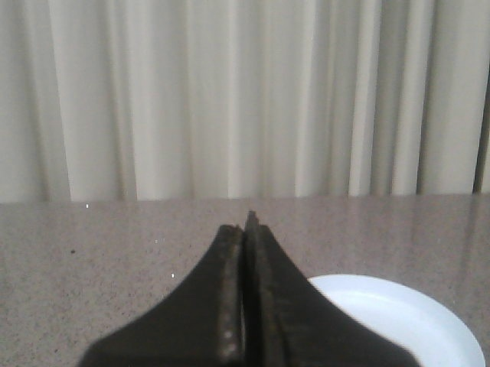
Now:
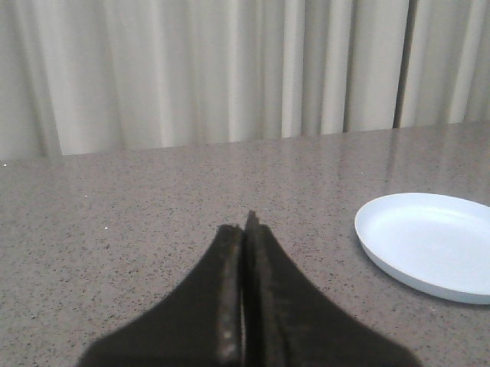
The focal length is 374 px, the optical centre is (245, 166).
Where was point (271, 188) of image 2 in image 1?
[338, 248]
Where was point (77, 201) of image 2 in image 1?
[149, 245]
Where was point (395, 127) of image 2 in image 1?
[475, 192]
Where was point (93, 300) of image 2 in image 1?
hidden
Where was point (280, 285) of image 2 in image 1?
on the gripper
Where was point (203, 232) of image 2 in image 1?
hidden
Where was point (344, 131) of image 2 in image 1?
[418, 193]
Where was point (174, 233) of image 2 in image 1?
hidden
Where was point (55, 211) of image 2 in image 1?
[129, 253]
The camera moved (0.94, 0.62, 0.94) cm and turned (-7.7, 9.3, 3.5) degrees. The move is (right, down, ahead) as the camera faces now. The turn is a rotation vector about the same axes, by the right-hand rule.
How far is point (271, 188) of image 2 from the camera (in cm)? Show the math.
Match in image 1: (338, 248)
Lens distortion: small
With the camera's turn undone = (338, 248) rotated by (7.7, -9.3, -3.5) degrees = (277, 191)
Disparity in x = 277 - 271 = 6 px, too small to triangulate
Depth by eye ≈ 55.2 cm
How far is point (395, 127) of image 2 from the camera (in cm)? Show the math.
Match in image 1: (475, 192)
Lens distortion: small
With the camera's turn undone = (475, 192) rotated by (7.7, -9.3, -3.5) degrees = (398, 130)
Disparity in x = 398 - 395 = 3 px, too small to triangulate
Depth by eye ≈ 82.3 cm
